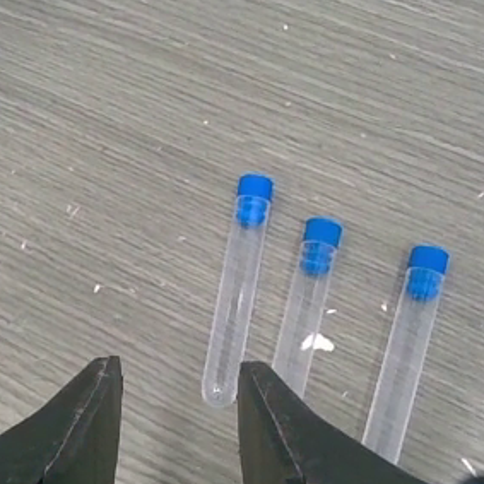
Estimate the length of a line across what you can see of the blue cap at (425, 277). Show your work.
Actual span ~ 1.8 cm
Edge pixels: (421, 299), (431, 247)
Span in the image = sqrt((431 - 421)**2 + (299 - 247)**2) = 53 px
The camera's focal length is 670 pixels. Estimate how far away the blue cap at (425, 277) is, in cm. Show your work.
Distance = focal length * actual span / span in the image = 670 * 1.8 / 53 = 22.8 cm
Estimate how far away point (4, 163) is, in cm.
26.9
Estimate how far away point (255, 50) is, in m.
0.27
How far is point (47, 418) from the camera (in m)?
0.11
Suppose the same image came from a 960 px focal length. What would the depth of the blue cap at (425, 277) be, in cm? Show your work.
Distance = focal length * actual span / span in the image = 960 * 1.8 / 53 = 32.6 cm
